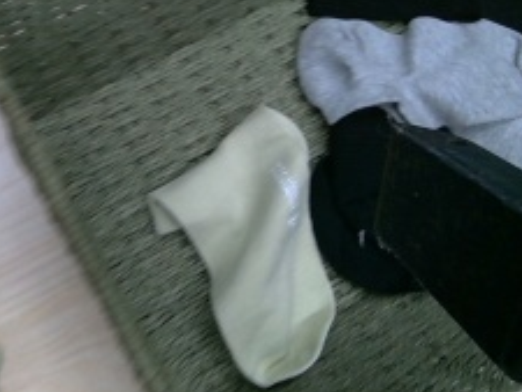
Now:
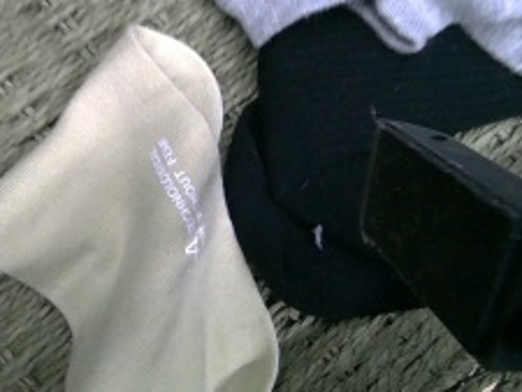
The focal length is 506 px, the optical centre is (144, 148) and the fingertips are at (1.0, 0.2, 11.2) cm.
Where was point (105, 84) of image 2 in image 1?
[246, 131]
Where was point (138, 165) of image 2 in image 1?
[262, 176]
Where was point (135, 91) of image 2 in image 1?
[264, 137]
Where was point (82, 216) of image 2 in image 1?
[227, 201]
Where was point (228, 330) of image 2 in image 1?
[305, 288]
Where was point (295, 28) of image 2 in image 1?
[353, 116]
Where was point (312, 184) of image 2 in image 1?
[361, 203]
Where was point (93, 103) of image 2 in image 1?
[238, 140]
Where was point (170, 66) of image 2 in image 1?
[282, 127]
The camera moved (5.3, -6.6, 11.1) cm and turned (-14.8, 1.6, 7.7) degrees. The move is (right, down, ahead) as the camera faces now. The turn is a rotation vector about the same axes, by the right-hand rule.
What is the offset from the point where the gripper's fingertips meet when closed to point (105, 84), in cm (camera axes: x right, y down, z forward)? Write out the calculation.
Match in image 1: (246, 131)
Lens distortion: small
With the camera's turn undone = (246, 131) rotated by (14.8, -1.6, -7.7) degrees = (223, -17)
Disparity in x = 223 - 105 = 118 px
Pixels from centre = 223 - 144 = 79 px
Depth = (focal length * move right - pixels from centre * move ahead) / disparity = (506 * 5.3 - 79 * 11.1) / 118 = (2681.8 - 876.9) / 118 = 1804.9 / 118 = 15.3 cm
Right of the camera = (x - centre x) * depth / focal length = (105 - 144) * 15.3 / 506 = -1.2 cm
Down from the camera = (y - centre y) * depth / focal length = (84 - 148) * 15.3 / 506 = -1.9 cm
From the fingertips = (right, down, depth) - fingertips = (-1.2, -1.9, 15.3) - (1.0, 0.2, 11.2) = (-2.2, -2.1, 4.1) cm
Between the fingers? no
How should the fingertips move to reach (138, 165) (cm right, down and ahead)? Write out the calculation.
Match in image 1: (262, 176)
Lens distortion: small
With the camera's turn undone = (262, 176) rotated by (14.8, -1.6, -7.7) degrees = (244, 29)
Disparity in y = 29 - 165 = -136 px
Pixels from centre = 29 - 148 = -119 px
Depth = (focal length * move down - pixels from centre * move ahead) / disparity = (506 * (-6.6) - (-119) * 11.1) / (-136) = (-3339.6 - (-1320.9)) / (-136) = -2018.7 / (-136) = 14.8 cm
Right of the camera = (x - centre x) * depth / focal length = (138 - 144) * 14.8 / 506 = -0.2 cm
Down from the camera = (y - centre y) * depth / focal length = (165 - 148) * 14.8 / 506 = 0.5 cm
From the fingertips = (right, down, depth) - fingertips = (-0.2, 0.5, 14.8) - (1.0, 0.2, 11.2) = (-1.2, 0.3, 3.6) cm
Between the fingers? no
